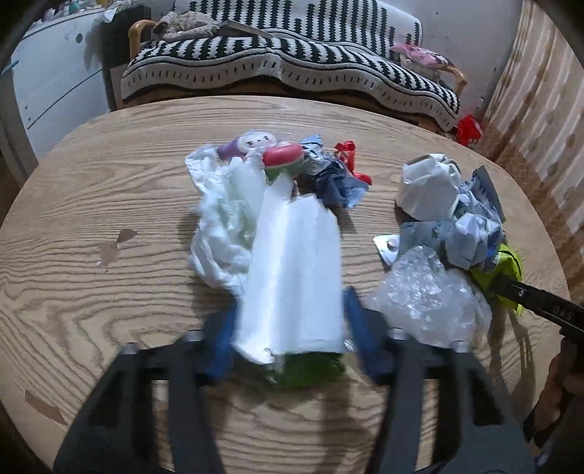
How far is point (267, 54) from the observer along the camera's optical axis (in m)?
0.61

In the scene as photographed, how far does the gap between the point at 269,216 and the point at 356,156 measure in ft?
0.56

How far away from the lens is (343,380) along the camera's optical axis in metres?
0.11

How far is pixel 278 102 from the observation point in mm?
306

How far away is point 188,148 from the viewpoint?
0.699 feet

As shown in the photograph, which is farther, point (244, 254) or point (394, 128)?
point (394, 128)

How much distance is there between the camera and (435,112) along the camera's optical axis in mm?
835

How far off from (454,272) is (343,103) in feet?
2.95

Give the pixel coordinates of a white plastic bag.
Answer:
[292,270]

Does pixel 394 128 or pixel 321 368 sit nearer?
pixel 321 368

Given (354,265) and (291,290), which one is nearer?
(291,290)

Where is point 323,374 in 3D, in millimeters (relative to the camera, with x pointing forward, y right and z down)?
(98, 15, 70)

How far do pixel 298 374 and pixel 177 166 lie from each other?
0.677 feet

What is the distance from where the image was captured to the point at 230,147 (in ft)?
0.56

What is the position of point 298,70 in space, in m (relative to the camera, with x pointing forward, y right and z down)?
(0.675, 0.020, -0.625)

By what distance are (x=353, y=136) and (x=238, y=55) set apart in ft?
2.23

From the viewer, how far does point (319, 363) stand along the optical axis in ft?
0.31

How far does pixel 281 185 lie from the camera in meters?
0.15
